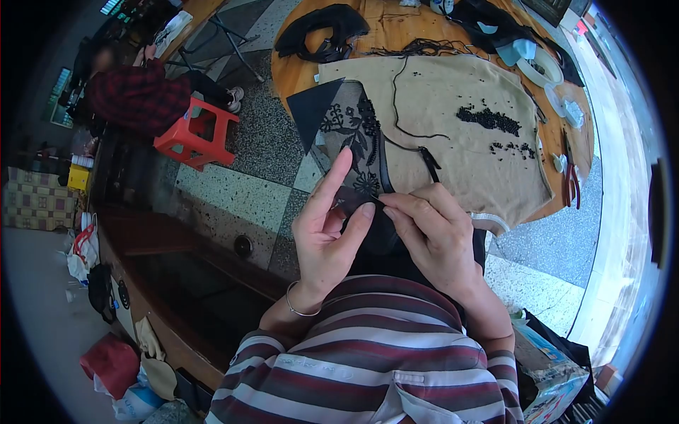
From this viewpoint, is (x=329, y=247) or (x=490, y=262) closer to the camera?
(x=329, y=247)

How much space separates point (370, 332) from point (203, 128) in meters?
1.796

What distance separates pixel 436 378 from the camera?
0.153m

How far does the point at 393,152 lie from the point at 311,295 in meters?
0.255

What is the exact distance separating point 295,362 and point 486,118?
1.535 feet

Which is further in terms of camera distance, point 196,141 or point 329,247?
point 196,141

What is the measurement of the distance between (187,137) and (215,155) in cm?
26.9

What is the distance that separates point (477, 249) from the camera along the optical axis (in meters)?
0.372

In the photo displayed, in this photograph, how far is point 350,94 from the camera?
0.180 meters

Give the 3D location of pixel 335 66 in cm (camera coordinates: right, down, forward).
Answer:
(0.3, -30.2, 37.4)

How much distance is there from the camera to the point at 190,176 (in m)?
1.401

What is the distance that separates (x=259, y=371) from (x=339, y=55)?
21.34 inches

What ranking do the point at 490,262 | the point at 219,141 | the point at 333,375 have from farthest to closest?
the point at 219,141, the point at 490,262, the point at 333,375

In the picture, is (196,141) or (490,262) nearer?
(490,262)

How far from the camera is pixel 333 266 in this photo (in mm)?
191

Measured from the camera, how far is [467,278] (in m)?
0.178

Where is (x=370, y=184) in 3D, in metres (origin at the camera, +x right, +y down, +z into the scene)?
(0.035, -0.027, 0.203)

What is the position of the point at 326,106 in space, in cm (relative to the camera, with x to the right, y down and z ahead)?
(-0.7, -9.6, 17.9)

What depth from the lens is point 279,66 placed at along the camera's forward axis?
0.417 m

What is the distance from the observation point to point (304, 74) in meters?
0.397

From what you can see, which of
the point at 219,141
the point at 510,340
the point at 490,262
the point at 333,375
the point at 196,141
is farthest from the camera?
the point at 219,141

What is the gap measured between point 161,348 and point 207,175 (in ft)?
4.075

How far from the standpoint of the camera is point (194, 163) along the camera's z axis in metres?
1.272
